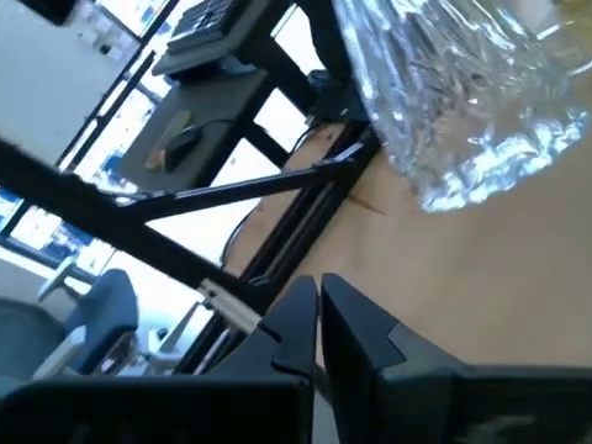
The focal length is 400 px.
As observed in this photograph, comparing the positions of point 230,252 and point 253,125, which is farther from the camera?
point 253,125

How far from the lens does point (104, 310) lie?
1646 millimetres

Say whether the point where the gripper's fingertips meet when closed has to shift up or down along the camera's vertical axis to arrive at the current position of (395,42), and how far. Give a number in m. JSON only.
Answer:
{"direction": "up", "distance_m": 0.083}

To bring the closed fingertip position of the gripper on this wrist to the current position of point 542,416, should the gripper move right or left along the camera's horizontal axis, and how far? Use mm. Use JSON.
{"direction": "right", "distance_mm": 16}

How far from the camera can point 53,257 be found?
2.998m

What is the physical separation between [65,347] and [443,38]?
1553mm

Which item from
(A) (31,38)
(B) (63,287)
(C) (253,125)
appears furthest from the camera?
(A) (31,38)

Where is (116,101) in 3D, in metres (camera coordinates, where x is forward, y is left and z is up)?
(2.751, 1.267, 0.848)

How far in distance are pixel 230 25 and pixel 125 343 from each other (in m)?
1.299

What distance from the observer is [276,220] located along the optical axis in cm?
61.7

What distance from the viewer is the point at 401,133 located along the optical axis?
0.147m

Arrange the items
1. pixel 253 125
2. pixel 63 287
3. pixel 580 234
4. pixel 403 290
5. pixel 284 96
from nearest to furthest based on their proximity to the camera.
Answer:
pixel 580 234
pixel 403 290
pixel 253 125
pixel 284 96
pixel 63 287

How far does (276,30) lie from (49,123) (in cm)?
231.4

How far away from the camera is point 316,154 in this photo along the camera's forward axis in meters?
0.651

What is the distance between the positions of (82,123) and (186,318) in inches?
61.29

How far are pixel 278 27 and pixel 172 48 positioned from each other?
16.57 inches

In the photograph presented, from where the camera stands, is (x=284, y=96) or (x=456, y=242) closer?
(x=456, y=242)

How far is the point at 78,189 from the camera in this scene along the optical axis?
378mm

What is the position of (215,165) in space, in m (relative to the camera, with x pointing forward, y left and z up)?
(0.815, 0.167, 0.115)

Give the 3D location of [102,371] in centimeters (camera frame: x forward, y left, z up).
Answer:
(159.9, 79.5, -61.6)

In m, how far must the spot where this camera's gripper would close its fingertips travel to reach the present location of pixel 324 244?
0.430

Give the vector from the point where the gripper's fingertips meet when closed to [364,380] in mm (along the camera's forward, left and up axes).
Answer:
(-45, -5, -7)

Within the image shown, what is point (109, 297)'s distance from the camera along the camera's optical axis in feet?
5.528

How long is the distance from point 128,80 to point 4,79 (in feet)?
2.440

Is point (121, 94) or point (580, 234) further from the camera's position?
point (121, 94)

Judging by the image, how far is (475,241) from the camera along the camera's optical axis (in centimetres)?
23.5

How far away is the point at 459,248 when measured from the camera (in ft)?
0.786
